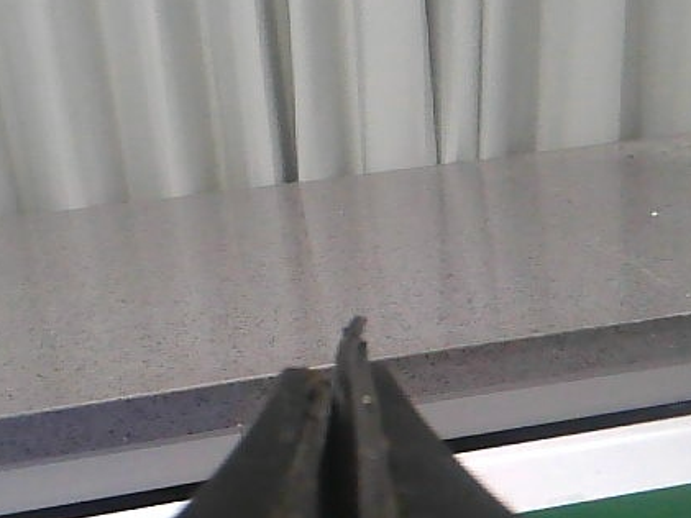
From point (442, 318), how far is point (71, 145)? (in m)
0.689 metres

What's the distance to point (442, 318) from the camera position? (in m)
0.689 metres

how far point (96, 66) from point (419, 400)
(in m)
0.755 metres

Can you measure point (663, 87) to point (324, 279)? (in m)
0.769 metres

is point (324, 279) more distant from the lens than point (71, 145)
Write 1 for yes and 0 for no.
0

